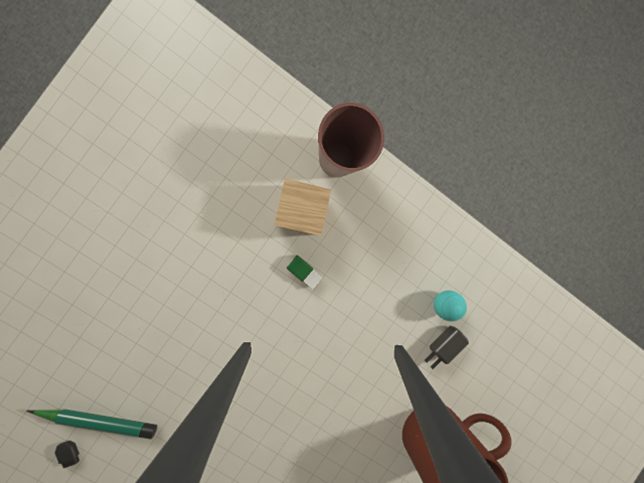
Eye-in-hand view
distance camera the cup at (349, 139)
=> I'd say 34.0 cm.
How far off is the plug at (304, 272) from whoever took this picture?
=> I'd estimate 35.2 cm.
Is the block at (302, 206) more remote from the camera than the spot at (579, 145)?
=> no
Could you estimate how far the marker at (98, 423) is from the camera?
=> It's about 33.3 cm away.
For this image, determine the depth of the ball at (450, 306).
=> Roughly 35.1 cm.
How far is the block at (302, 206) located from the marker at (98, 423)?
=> Roughly 35.1 cm.
